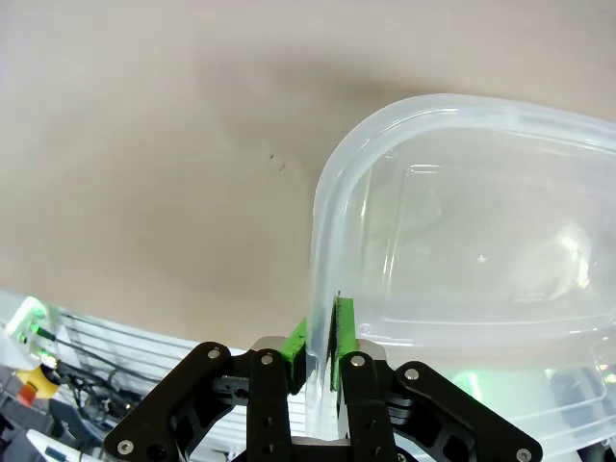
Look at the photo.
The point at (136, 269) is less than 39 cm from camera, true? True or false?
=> true
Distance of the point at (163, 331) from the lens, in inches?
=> roughly 10.3 in
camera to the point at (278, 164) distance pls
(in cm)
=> roughly 19.2 cm
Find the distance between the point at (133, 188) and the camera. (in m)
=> roughly 0.203 m
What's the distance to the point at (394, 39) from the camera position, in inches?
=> roughly 6.2 in
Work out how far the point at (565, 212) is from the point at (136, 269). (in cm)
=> roughly 30.3 cm
